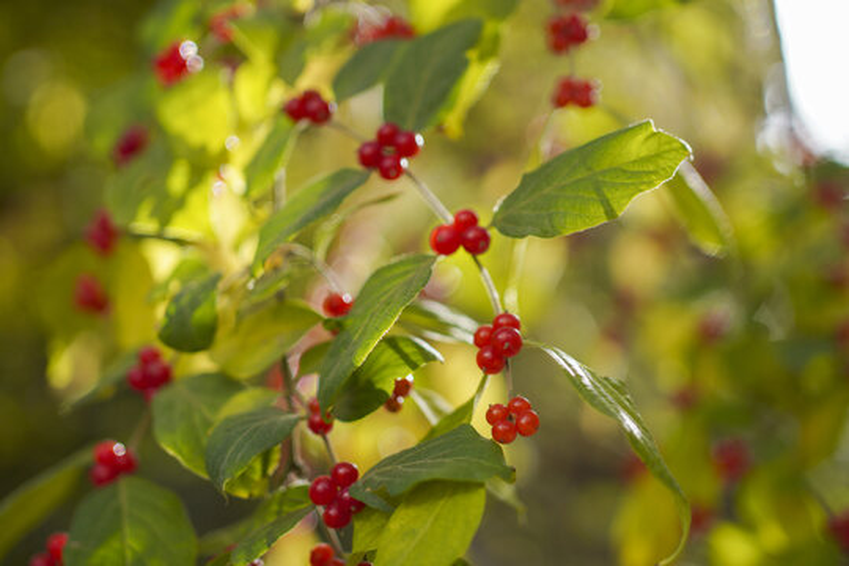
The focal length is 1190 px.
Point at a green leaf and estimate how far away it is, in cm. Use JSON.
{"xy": [590, 183], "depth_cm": 29.0}
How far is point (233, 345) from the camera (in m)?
0.344
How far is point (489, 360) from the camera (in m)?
0.294
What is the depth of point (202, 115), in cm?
38.2
